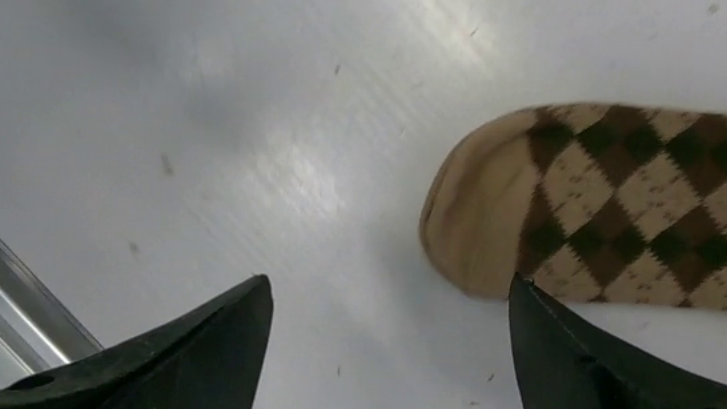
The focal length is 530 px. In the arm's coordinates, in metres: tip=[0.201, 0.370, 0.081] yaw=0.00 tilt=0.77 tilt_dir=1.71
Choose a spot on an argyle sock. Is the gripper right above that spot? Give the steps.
Argyle sock: at (613, 203)
Going straight down, the gripper lands at: (418, 251)
Offset right in the image ≈ 0.076 m
Offset up in the image ≈ 0.021 m
Image right, in the arm's axes = (cos(yaw), sin(yaw)) = (cos(0.00), sin(0.00)) = (1.000, 0.000)
Image up, in the arm's axes = (-sin(yaw), cos(yaw)) = (0.000, 1.000)
Move = offset right × image right + offset up × image up = 0.076 × (1.000, 0.000) + 0.021 × (0.000, 1.000) = (0.076, 0.021) m
Target = tip + move = (0.201, 0.370) + (0.076, 0.021) = (0.277, 0.391) m
Length of the move = √(0.076² + 0.021²) = 0.079 m
Lined up (within 0.02 m)? 0.079 ≥ 0.02, so no
